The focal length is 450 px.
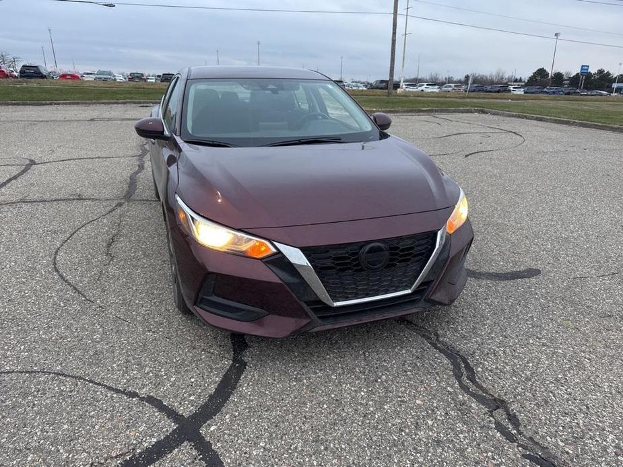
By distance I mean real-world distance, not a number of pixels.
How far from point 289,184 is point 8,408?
5.85 feet

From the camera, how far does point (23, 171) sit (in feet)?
20.9

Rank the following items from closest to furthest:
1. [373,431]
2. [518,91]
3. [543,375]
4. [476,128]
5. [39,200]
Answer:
[373,431]
[543,375]
[39,200]
[476,128]
[518,91]

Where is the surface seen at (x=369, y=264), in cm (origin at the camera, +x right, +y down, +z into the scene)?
(30, 16, 232)

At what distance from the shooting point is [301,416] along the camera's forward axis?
2.14 meters

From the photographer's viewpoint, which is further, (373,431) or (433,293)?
(433,293)

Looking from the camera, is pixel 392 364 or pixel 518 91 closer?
pixel 392 364

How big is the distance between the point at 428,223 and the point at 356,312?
634 millimetres

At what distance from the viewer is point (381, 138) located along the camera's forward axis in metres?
3.69

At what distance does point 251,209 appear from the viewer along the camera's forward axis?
2367 mm

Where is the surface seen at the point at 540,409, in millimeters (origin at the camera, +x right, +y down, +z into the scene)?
(1122, 863, 2201)

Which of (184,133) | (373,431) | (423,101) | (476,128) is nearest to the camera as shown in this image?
(373,431)

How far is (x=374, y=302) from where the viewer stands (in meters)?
2.44

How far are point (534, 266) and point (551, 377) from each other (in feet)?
4.94

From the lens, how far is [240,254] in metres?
2.28

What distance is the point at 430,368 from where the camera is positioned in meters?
2.49

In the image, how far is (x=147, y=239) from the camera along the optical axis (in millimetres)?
4137

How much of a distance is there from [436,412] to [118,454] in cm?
145

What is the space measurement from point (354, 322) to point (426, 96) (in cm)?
3467

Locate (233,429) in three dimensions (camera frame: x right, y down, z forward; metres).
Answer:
(-0.36, 0.90, 2.05)

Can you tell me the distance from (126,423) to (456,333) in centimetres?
192

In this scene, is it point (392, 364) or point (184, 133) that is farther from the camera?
point (184, 133)

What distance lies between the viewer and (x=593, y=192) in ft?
19.5
